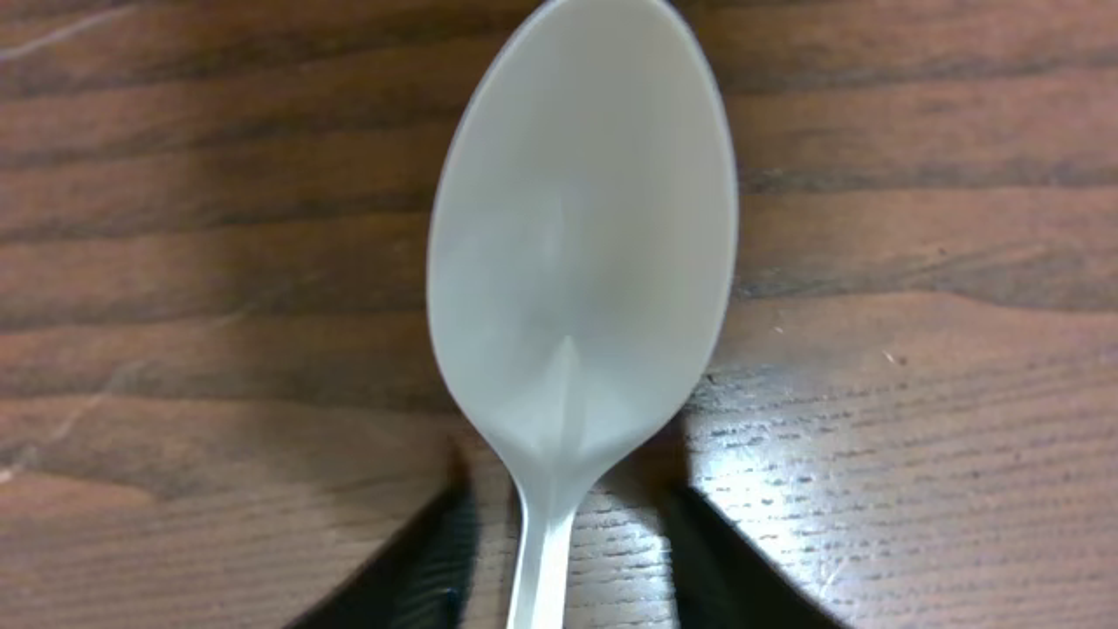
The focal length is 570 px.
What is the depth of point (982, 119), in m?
0.07
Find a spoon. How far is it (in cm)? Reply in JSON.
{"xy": [584, 224], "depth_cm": 7.7}
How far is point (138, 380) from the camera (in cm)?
8.9
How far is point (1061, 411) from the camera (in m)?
0.09
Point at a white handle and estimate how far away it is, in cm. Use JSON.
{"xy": [545, 535], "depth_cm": 9.6}
